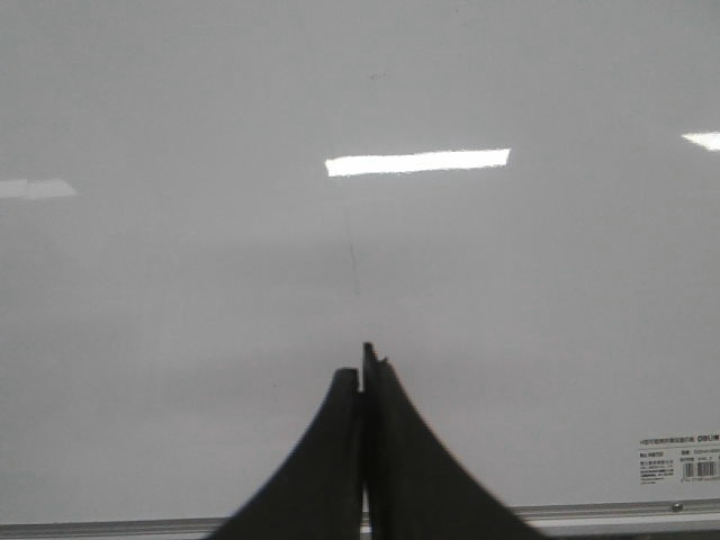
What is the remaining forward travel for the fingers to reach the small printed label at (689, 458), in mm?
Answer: 159
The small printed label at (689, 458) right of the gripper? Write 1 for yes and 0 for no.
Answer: 1
